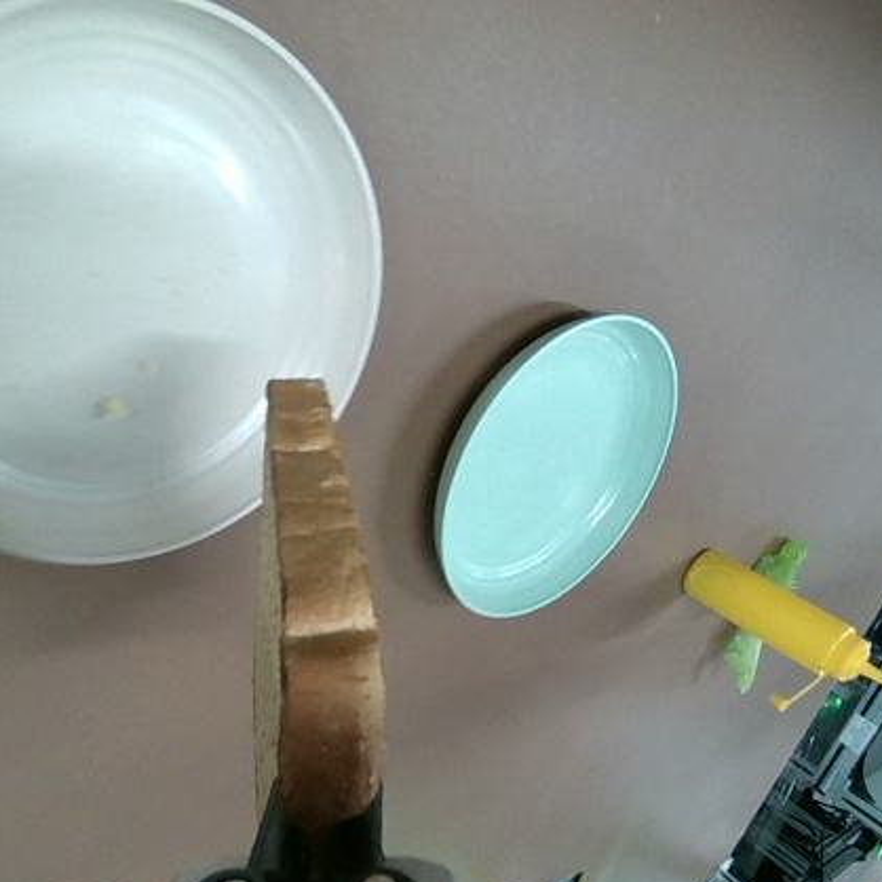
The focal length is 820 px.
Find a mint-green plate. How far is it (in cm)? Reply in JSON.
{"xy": [560, 463], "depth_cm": 52.3}
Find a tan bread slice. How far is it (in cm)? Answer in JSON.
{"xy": [323, 612], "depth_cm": 14.0}
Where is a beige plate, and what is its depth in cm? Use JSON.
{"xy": [13, 319], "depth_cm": 27.3}
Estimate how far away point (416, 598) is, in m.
0.50
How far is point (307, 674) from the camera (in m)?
0.14
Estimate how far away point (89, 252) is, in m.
0.28
